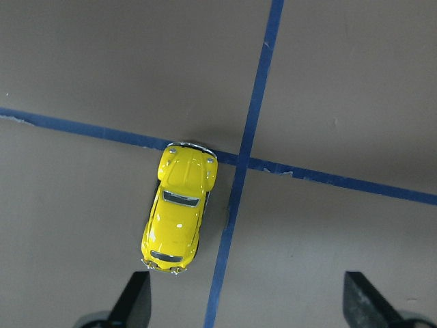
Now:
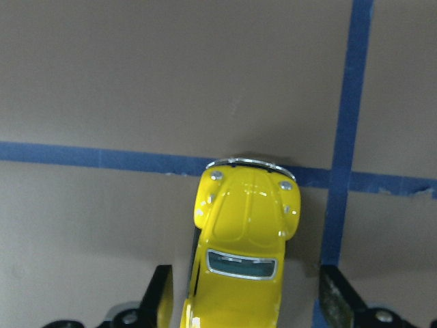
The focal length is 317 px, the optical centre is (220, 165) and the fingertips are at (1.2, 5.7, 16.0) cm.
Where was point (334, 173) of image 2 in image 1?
[240, 157]
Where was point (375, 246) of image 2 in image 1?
[259, 201]
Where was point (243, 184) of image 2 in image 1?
[186, 157]
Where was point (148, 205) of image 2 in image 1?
[130, 164]
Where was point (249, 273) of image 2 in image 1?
[184, 203]
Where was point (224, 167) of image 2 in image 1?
[177, 147]
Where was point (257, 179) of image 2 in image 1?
[195, 155]
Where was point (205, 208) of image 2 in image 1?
[164, 168]
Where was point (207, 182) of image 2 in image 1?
[167, 154]
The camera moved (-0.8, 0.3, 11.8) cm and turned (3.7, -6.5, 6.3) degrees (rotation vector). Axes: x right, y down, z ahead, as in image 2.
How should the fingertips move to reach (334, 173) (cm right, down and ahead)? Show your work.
Match in image 1: (240, 157)
Lens distortion: small
With the camera's turn undone = (240, 157) rotated by (-3.7, 6.5, -6.3) degrees = (277, 173)
Disparity in x = 277 - 334 = -57 px
Pixels from centre = 277 - 220 = 57 px
Depth = (focal length * move right - pixels from centre * move ahead) / disparity = (317 * (-0.8) - 57 * 11.8) / (-57) = (-253.6 - 672.6) / (-57) = -926.2 / (-57) = 16.2 cm
Right of the camera = (x - centre x) * depth / focal length = (334 - 220) * 16.2 / 317 = 5.8 cm
Down from the camera = (y - centre y) * depth / focal length = (173 - 165) * 16.2 / 317 = 0.4 cm
From the fingertips = (right, down, depth) - fingertips = (5.8, 0.4, 16.2) - (1.2, 5.7, 16.0) = (4.6, -5.3, 0.2) cm
Would closing now pinch that exact spot? no
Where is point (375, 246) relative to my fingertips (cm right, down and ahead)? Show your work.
Match in image 1: (259, 201)
Lens distortion: small
With the camera's turn undone = (259, 201) rotated by (-3.7, 6.5, -6.3) degrees = (302, 216)
Disparity in x = 302 - 375 = -73 px
Pixels from centre = 302 - 220 = 82 px
Depth = (focal length * move right - pixels from centre * move ahead) / disparity = (317 * (-0.8) - 82 * 11.8) / (-73) = (-253.6 - 967.6) / (-73) = -1221.2 / (-73) = 16.7 cm
Right of the camera = (x - centre x) * depth / focal length = (375 - 220) * 16.7 / 317 = 8.2 cm
Down from the camera = (y - centre y) * depth / focal length = (246 - 165) * 16.7 / 317 = 4.3 cm
From the fingertips = (right, down, depth) - fingertips = (8.2, 4.3, 16.7) - (1.2, 5.7, 16.0) = (7.0, -1.4, 0.7) cm
Would closing now pinch that exact spot? no
